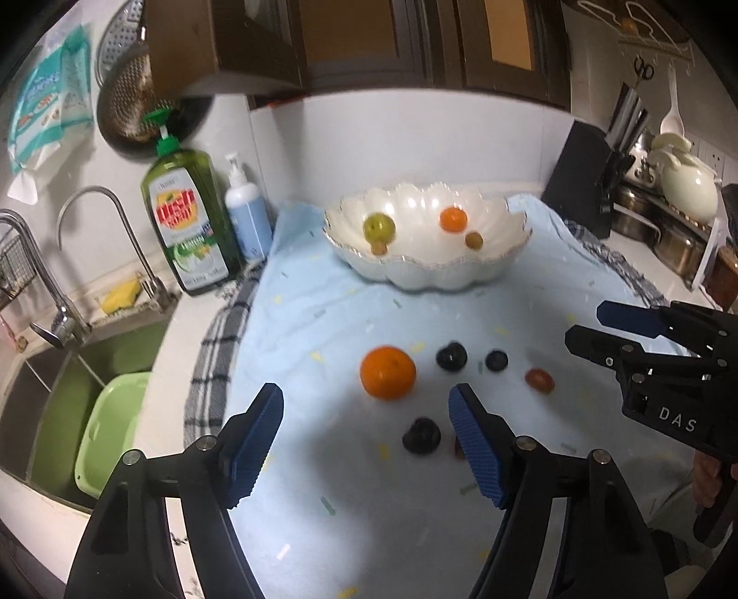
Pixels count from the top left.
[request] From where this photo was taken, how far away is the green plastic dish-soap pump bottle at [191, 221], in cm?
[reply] 32.1 cm.
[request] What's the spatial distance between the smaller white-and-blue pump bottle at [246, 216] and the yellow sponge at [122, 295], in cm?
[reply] 32.1 cm.
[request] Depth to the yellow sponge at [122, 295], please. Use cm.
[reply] 40.5 cm.
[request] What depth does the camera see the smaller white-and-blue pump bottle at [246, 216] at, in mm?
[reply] 377 mm.
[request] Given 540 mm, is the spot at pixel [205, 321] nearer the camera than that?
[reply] Yes.
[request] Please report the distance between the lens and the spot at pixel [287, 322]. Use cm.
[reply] 31.1 cm.
